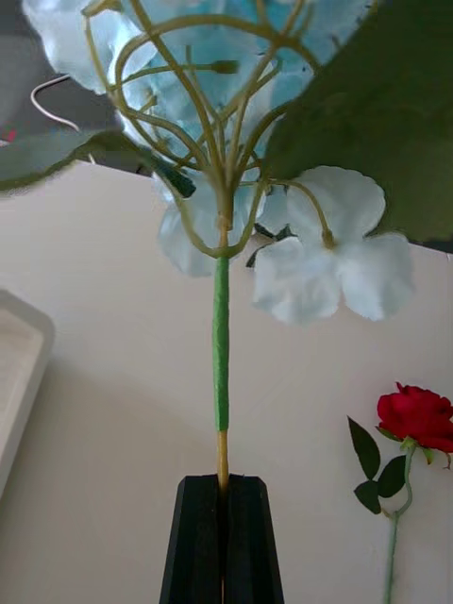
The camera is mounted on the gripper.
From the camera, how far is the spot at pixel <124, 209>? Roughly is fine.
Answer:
about 500 millimetres
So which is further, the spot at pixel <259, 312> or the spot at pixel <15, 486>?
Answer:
the spot at pixel <259, 312>
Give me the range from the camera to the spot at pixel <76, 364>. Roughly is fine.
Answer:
about 428 millimetres
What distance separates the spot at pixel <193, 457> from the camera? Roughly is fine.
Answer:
about 411 millimetres
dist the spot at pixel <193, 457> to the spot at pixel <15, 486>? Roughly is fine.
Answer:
about 187 millimetres
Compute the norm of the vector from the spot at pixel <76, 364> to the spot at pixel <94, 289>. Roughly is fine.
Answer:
about 95 millimetres
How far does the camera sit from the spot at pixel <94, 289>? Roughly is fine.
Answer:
about 459 millimetres
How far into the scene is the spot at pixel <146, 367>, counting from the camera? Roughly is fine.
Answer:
about 437 millimetres
